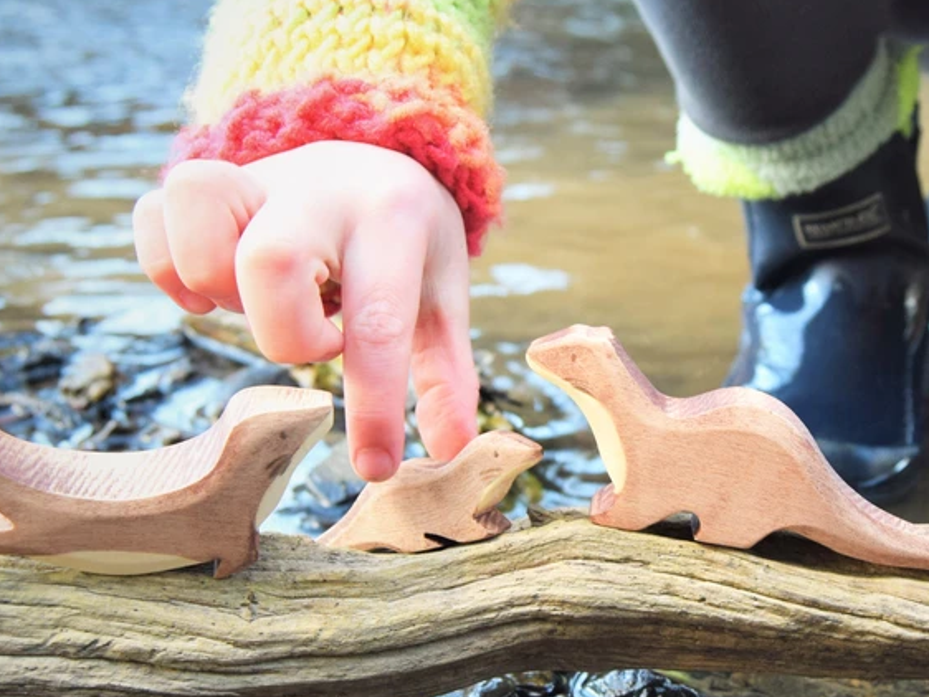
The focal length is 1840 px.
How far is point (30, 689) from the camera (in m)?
0.45
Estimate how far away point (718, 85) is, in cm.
64.9
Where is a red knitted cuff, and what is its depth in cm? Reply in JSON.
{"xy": [369, 126], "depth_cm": 47.4}
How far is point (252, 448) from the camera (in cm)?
45.1
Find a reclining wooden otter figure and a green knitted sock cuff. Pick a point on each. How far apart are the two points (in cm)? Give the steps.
Reclining wooden otter figure: pixel (719, 463), depth: about 46.9 cm
Green knitted sock cuff: pixel (814, 146), depth: about 66.4 cm
Offset in the image plane: about 12.4 cm
Depth offset = 66.4 - 46.9 = 19.5 cm
Distance = sqrt(offset in the image plane^2 + depth offset^2) = sqrt(12.4^2 + 19.5^2) = 23.1 cm
